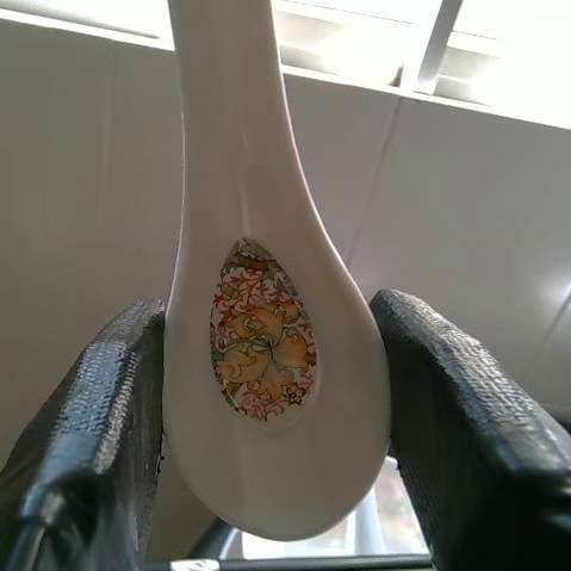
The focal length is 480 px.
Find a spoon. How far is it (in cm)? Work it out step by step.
Position in the image: (259, 346)
Edges: (276, 48), (276, 539)
Apparent span = 539 - 48 = 491 px
Actual span ≈ 9.0 cm
Distance from the camera = focal length * actual span / apparent span = 480 * 9.0 / 491 = 8.8 cm
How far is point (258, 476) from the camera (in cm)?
9.3
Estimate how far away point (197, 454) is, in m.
0.092
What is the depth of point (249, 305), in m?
0.090
